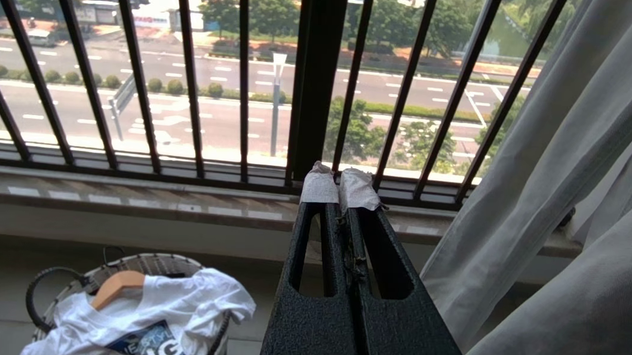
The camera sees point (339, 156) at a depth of 102cm.
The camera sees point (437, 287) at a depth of 59cm.
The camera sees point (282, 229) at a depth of 108cm.
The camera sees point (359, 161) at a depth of 106cm.
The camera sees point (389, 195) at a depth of 106cm.
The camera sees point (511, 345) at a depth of 38cm.
